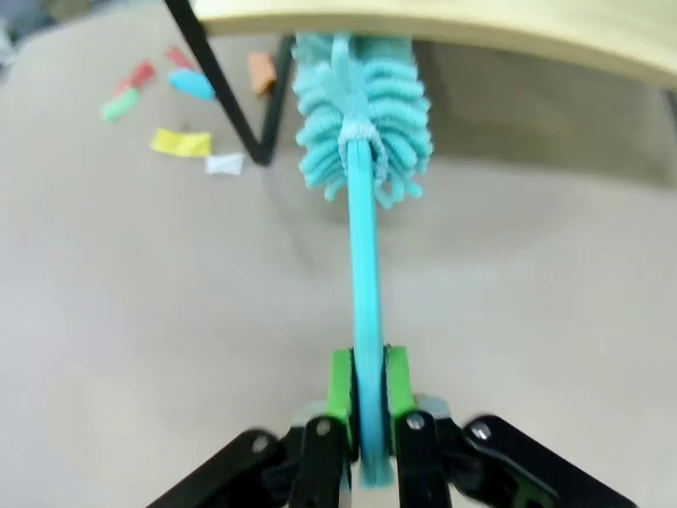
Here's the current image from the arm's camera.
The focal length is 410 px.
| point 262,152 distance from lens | 297 millimetres. |
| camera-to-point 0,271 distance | 309 millimetres. |
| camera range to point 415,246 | 292 millimetres. |
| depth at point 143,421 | 274 millimetres. |
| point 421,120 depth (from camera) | 183 millimetres. |
